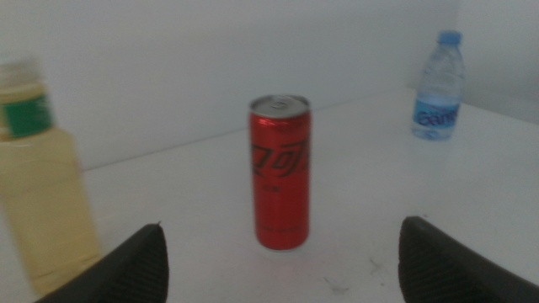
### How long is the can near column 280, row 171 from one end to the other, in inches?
5.7

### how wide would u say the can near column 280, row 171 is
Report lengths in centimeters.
5.1

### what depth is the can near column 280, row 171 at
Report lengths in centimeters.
32.2

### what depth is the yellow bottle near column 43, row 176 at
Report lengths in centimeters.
29.2

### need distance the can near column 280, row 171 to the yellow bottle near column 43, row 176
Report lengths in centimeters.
18.3

